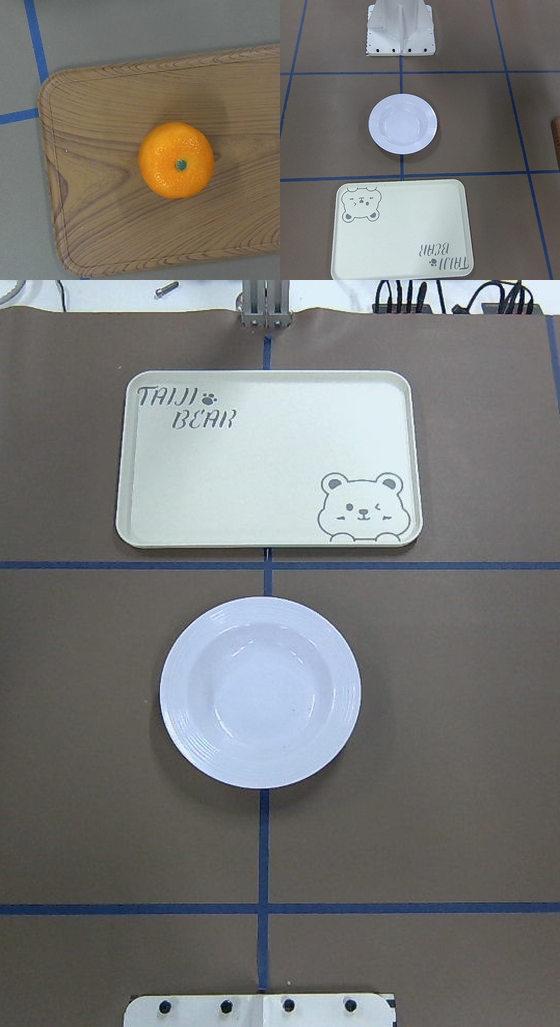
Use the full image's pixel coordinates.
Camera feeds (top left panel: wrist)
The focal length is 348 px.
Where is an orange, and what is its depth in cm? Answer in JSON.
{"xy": [177, 160], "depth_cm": 30.6}
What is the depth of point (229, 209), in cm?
36.0
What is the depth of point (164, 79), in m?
0.36
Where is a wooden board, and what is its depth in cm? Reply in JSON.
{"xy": [271, 93], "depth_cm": 36.1}
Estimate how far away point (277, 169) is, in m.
0.36
